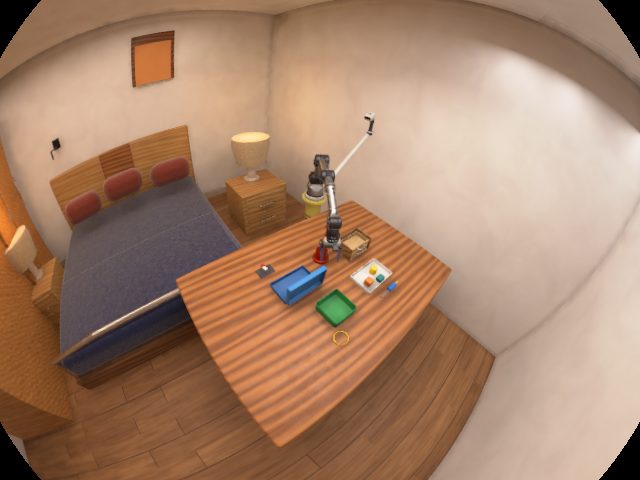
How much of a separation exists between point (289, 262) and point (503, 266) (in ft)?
5.255

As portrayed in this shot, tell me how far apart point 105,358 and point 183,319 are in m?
0.743

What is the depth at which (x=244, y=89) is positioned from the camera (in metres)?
2.332

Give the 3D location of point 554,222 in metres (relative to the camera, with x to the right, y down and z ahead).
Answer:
(1.577, -0.118, 0.887)

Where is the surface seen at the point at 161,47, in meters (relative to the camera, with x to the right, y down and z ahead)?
(-1.685, -2.046, 1.271)

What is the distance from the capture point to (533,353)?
960mm

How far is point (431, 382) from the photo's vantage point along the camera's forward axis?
139.4 centimetres

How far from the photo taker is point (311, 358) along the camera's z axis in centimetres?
81.5

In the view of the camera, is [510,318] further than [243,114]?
No

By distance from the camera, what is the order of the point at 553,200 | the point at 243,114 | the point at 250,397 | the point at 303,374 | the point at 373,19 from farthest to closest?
the point at 243,114
the point at 373,19
the point at 553,200
the point at 303,374
the point at 250,397

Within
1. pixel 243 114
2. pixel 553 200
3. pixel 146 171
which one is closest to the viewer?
pixel 553 200

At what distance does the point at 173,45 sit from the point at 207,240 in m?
2.234

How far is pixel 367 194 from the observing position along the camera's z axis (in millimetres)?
2128

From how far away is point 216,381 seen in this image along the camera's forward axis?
49.59 inches

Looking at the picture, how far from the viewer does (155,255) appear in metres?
1.439

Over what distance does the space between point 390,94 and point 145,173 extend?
2.796m

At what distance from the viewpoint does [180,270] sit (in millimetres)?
1384

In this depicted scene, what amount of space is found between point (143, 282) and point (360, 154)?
2.149 metres

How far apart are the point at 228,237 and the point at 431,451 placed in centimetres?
234.4

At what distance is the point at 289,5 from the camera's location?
1.456 m

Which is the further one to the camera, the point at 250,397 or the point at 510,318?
the point at 510,318

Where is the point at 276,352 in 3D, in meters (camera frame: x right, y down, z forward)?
(-0.178, 0.459, 0.815)

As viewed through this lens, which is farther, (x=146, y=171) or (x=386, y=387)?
(x=146, y=171)
